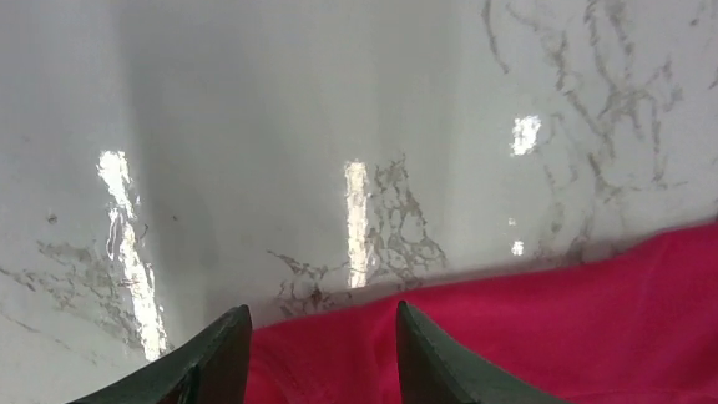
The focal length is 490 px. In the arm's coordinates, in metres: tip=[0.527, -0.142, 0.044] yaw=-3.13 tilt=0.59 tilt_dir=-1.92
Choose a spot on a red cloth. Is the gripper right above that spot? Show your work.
Red cloth: at (616, 334)
Going straight down, the gripper lands at: (303, 281)
Error right in the picture ≈ 0.138 m
Error up in the picture ≈ -0.037 m
Picture right, in the arm's axes = (cos(yaw), sin(yaw)) = (cos(-3.13), sin(-3.13)) = (-1.000, -0.012)
Picture up, in the arm's axes = (-sin(yaw), cos(yaw)) = (0.012, -1.000)
Move = error right × picture right + error up × picture up = 0.138 × (-1.000, -0.012) + (-0.037) × (0.012, -1.000) = (-0.138, 0.035) m
Goal = tip + move = (0.527, -0.142) + (-0.138, 0.035) = (0.389, -0.107) m
Length of the move = √((-0.138)² + 0.035²) = 0.142 m
Lined up (within 0.02 m)? 0.142 ≥ 0.02, so no
